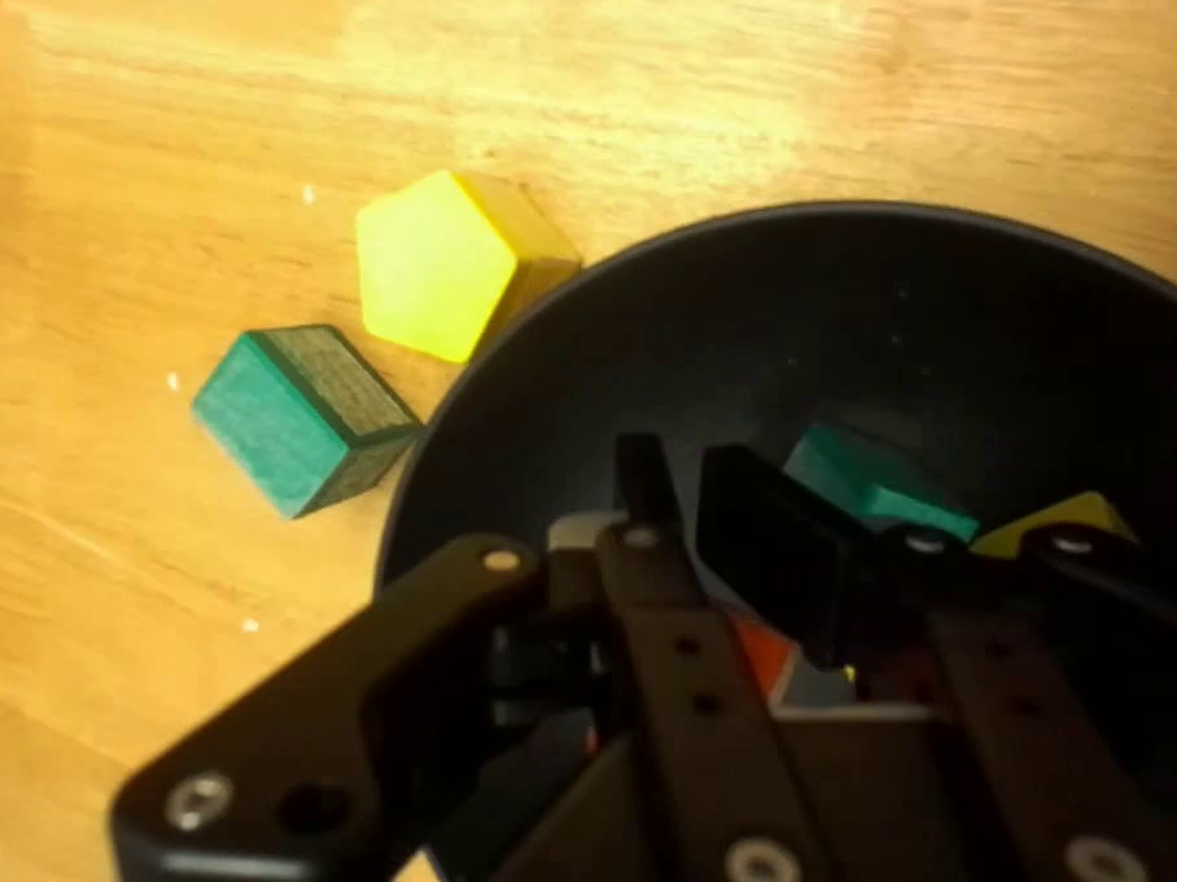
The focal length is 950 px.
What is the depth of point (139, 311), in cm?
28.5
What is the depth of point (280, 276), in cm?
26.4
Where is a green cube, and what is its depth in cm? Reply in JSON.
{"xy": [301, 411], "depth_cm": 22.2}
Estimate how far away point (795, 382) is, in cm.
19.7
